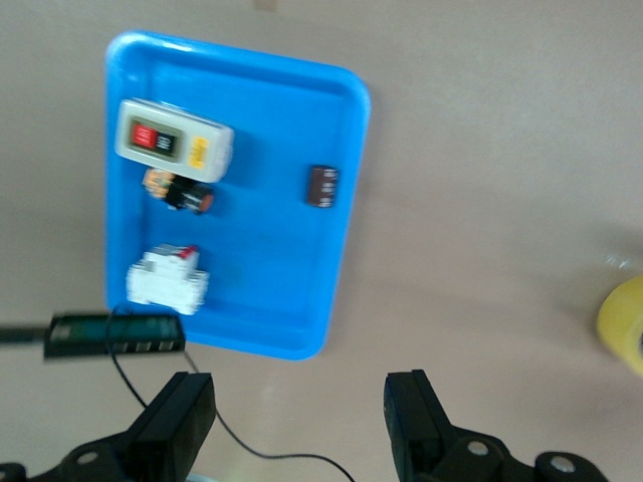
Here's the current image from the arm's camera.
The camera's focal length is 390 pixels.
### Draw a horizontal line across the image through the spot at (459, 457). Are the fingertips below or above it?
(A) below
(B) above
(B)

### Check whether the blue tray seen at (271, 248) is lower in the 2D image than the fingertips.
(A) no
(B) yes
(A)

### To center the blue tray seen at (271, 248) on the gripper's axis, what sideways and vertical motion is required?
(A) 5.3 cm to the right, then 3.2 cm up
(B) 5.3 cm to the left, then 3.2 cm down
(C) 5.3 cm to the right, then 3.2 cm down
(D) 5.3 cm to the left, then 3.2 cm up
(D)

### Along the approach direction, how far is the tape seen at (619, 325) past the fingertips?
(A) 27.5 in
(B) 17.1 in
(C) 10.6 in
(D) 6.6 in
(C)

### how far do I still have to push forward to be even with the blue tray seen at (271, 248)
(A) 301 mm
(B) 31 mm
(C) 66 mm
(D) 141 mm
(A)

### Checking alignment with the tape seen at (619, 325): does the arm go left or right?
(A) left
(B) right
(B)

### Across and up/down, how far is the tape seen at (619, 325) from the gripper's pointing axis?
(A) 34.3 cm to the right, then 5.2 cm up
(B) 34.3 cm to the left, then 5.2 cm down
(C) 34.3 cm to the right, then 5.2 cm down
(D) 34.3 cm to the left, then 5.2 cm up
(C)

